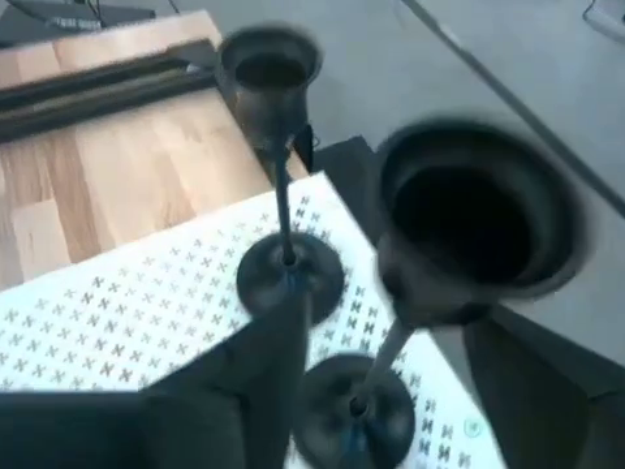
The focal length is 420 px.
Q: the spot at (55, 306) or the spot at (331, 44) nearer to camera
A: The spot at (55, 306)
Q: The spot at (431, 35) is further than the spot at (72, 319) by how much? I need it in feet.
A: 6.2 feet
Q: Check whether the distance from the camera to the spot at (589, 183) exceeds 3 feet.
A: Yes
Q: Give the depth of the spot at (103, 373) relative to the camera. I need it in feet.
A: 0.8 feet
Q: Tell me the distance between the camera and the spot at (391, 78). I need it in feet.
A: 6.5 feet
